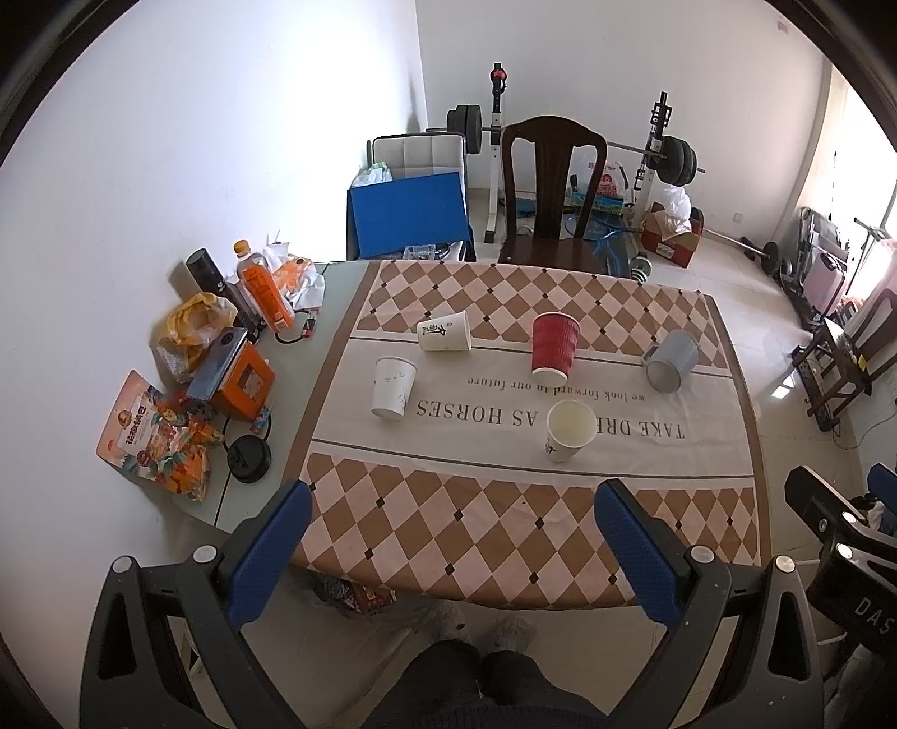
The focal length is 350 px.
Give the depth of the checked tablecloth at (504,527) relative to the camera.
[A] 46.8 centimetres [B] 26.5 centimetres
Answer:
A
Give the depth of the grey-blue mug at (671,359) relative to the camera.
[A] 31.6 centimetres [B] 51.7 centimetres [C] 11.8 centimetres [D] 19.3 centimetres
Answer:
B
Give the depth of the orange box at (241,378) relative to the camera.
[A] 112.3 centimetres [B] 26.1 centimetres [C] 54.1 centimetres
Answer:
C
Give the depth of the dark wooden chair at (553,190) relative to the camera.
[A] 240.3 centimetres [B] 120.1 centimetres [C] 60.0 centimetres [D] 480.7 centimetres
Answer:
B
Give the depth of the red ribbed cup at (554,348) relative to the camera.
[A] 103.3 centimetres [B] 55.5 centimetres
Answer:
B
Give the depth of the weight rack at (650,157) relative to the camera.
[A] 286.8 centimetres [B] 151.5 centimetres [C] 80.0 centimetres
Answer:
B
